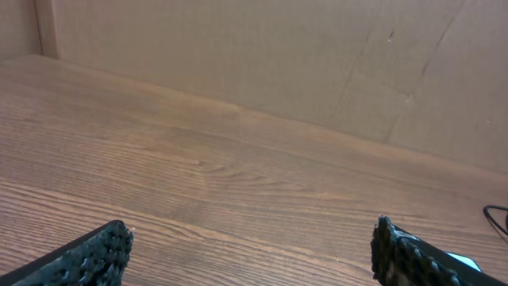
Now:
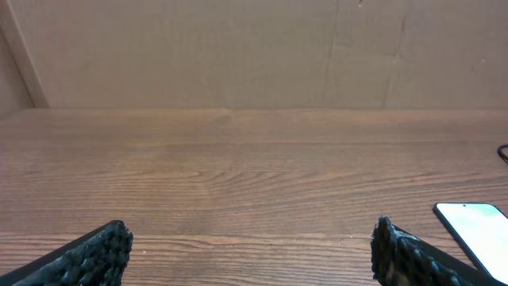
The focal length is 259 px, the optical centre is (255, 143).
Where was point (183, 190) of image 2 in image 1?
[182, 175]
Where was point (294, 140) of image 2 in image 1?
[296, 152]
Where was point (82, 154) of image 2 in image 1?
[86, 115]
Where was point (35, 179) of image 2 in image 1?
[33, 128]
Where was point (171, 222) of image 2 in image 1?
[165, 205]
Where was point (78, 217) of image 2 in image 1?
[72, 177]
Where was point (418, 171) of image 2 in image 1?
[409, 211]
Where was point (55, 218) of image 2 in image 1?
[48, 173]
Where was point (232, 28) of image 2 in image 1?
[263, 30]
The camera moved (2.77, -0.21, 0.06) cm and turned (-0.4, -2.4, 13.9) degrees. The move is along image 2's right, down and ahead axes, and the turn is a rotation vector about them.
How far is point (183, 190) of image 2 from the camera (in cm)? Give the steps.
In image 1: (182, 175)
Lens distortion: small
Without the rotation = (182, 175) rotated by (0.4, 2.4, -13.9) degrees = (203, 188)
Disparity in x = 203 - 183 = 20 px
Pixels from centre = 203 - 255 = -52 px
Depth = (focal length * move right - pixels from centre * move ahead) / disparity = (259 * 2.77 - (-52) * 0.06) / 20 = (717.43 - (-3.12)) / 20 = 720.55 / 20 = 36.0 cm
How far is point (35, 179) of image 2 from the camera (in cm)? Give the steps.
In image 1: (33, 128)
Lens distortion: small
Without the rotation = (33, 128) rotated by (0.4, 2.4, -13.9) degrees = (54, 177)
Disparity in x = 54 - 35 = 19 px
Pixels from centre = 54 - 255 = -201 px
Depth = (focal length * move right - pixels from centre * move ahead) / disparity = (259 * 2.77 - (-201) * 0.06) / 19 = (717.43 - (-12.06)) / 19 = 729.49 / 19 = 38.4 cm
